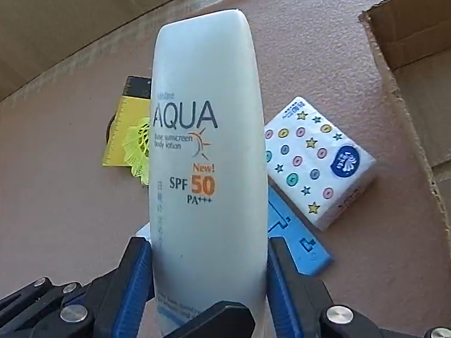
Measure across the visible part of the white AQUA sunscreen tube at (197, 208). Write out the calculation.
Actual span: about 3.8 cm
Endpoints: (150, 208), (267, 208)
Span in pixels = 267 - 150 = 117 px
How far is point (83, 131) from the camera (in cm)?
42.1
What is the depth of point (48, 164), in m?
0.44
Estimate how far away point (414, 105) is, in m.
0.21
